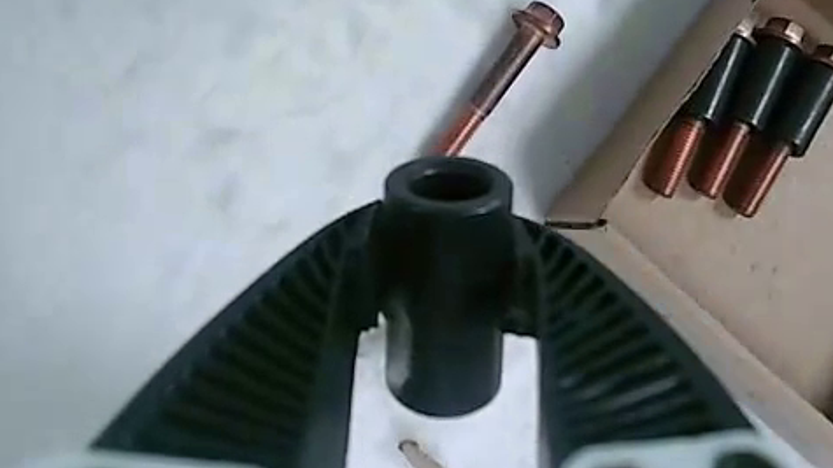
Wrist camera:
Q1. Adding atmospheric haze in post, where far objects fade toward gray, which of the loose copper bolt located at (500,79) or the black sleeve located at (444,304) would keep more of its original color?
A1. The black sleeve

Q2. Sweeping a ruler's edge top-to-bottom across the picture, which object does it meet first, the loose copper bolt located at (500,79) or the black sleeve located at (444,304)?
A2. The loose copper bolt

